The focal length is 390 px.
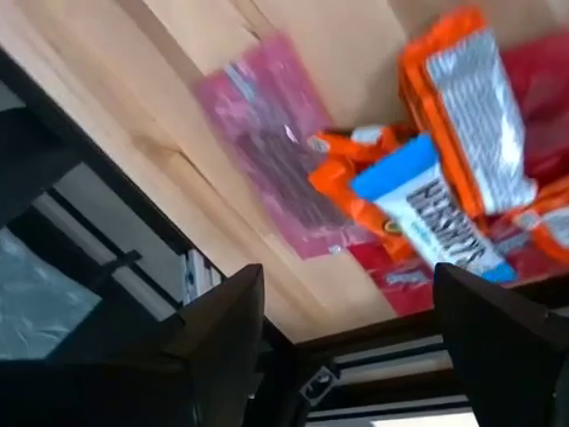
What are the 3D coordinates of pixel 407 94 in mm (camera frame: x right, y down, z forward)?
(47, -45, 143)

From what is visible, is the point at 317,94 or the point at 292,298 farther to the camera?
the point at 292,298

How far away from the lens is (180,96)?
0.199 metres

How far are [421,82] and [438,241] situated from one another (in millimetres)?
66

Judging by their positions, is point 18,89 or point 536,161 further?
point 18,89

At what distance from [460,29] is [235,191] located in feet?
0.460

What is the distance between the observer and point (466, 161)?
13.7 cm

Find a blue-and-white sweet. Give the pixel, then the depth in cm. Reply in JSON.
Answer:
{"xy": [429, 225], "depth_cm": 15.5}

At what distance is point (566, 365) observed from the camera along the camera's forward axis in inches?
2.13

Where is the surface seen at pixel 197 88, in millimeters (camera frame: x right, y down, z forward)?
(-42, -61, 193)

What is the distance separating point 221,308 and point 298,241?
152 mm

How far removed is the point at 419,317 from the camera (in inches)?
8.83

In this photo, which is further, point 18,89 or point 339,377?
point 339,377

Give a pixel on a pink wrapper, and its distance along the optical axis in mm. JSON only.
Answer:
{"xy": [275, 141], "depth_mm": 193}

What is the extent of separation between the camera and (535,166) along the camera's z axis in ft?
0.484

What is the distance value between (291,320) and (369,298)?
0.227 feet

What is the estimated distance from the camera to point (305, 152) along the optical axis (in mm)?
190

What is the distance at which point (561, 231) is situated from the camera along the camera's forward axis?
0.148 meters

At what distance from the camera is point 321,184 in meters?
0.162
